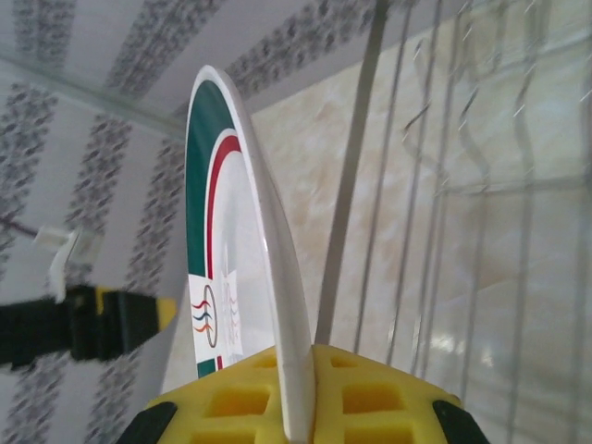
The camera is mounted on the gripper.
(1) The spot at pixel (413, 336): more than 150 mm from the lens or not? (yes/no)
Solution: yes
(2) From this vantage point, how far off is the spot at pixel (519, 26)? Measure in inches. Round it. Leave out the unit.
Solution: 12
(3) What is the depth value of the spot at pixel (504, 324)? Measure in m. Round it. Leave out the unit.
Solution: 0.26
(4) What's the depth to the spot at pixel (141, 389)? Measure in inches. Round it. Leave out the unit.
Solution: 30
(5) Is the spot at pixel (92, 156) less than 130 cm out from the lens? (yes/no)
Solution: yes
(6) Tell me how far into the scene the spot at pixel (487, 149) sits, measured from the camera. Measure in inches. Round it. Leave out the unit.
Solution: 12
